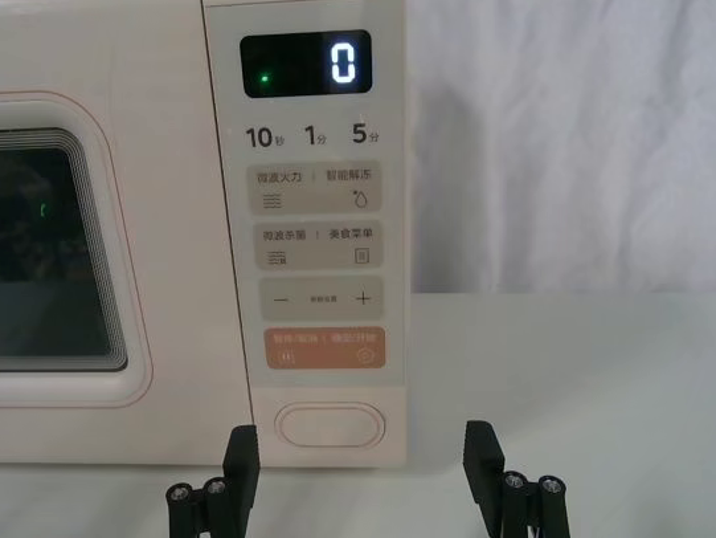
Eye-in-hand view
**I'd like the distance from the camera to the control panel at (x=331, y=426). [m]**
0.273 m.

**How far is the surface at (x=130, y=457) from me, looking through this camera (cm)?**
28.6 cm.

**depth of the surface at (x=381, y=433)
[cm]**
27.6 cm.

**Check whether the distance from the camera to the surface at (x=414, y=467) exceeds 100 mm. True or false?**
True.

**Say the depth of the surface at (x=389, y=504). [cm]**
27.8 cm.

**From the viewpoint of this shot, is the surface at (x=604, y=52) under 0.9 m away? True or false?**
True.

